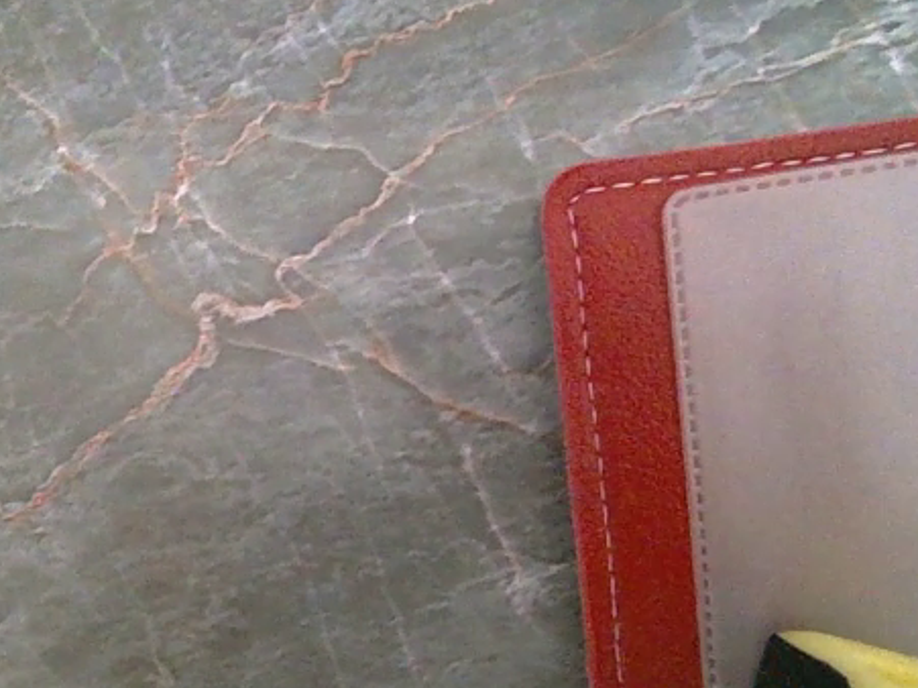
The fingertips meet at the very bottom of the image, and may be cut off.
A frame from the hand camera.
1. Lateral offset direction of the small red leather card holder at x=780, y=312 relative to the TCP: left or right?
right
2. Along the hand's up/down axis, how far is the small red leather card holder from the gripper's pointing line? No need to be exact.
4cm up
3. What is the remaining forward travel for the fingers to reach the small red leather card holder? No need to be exact.
2cm
